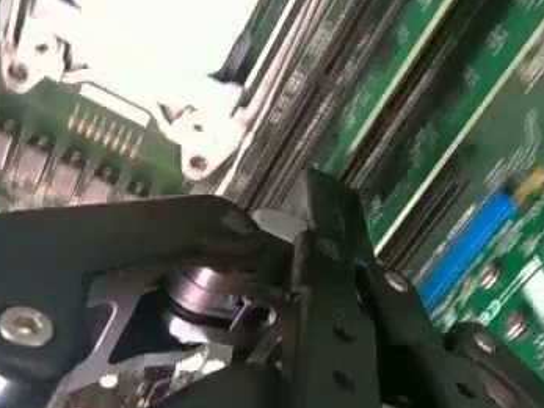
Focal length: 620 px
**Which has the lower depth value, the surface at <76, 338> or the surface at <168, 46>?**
surface at <76, 338>

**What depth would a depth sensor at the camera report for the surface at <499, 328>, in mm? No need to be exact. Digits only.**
162

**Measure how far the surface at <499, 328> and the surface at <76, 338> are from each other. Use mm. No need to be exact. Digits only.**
121

